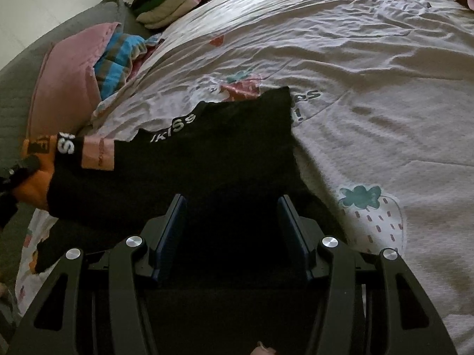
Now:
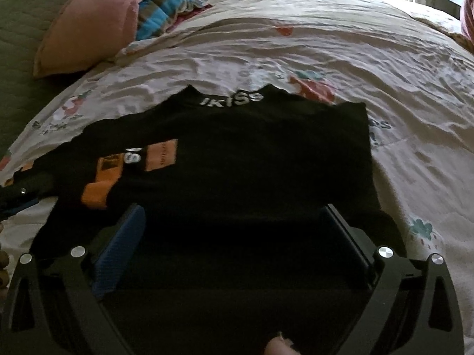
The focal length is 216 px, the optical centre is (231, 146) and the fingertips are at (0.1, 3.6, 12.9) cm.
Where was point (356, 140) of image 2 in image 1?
[276, 125]
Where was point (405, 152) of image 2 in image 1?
[339, 114]
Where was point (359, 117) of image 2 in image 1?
[281, 100]
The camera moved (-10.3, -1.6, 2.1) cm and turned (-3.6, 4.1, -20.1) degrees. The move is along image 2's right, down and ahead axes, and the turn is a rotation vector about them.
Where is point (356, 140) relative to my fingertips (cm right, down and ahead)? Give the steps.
In image 1: (276, 125)
Lens distortion: too large to triangulate
Depth by eye ≈ 20.7 cm
Right of the camera ≈ 13.6 cm
Down from the camera ≈ -0.7 cm
Offset = (right, down, depth) − fingertips = (13.6, -0.7, 20.7) − (0.1, 3.6, 12.9) = (13.5, -4.3, 7.8) cm
Is that point where the fingertips would close? no
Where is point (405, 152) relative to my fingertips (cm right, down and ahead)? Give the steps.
In image 1: (339, 114)
Lens distortion: too large to triangulate
Depth by eye ≈ 19.8 cm
Right of the camera ≈ 21.1 cm
Down from the camera ≈ 0.8 cm
Offset = (right, down, depth) − fingertips = (21.1, 0.8, 19.8) − (0.1, 3.6, 12.9) = (21.0, -2.8, 6.9) cm
Is that point where the fingertips would close? no
